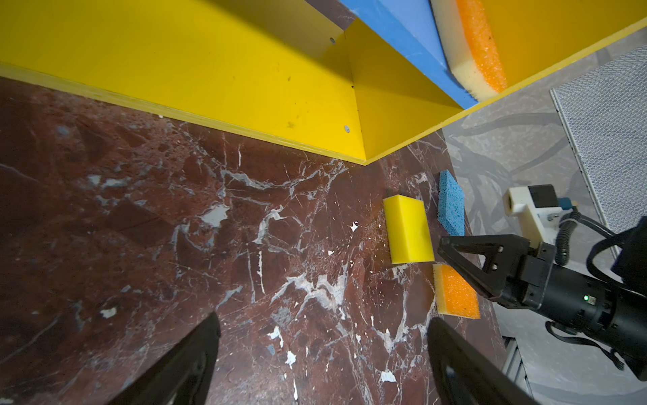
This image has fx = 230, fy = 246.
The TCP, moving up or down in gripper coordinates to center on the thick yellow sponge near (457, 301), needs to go 204 mm down.
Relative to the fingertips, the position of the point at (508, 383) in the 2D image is lower.
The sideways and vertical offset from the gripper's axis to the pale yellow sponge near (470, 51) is 101 mm right and 104 mm up.
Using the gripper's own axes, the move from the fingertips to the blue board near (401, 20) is 45 mm right, 115 mm up and 90 mm forward.
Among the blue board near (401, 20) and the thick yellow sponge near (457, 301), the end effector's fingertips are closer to the blue board.
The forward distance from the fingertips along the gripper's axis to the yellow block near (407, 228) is 193 mm.
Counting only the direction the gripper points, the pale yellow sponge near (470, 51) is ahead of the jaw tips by 114 mm.
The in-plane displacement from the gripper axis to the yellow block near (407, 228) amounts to 118 mm right and 78 mm down.
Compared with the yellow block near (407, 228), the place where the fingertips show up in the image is lower.
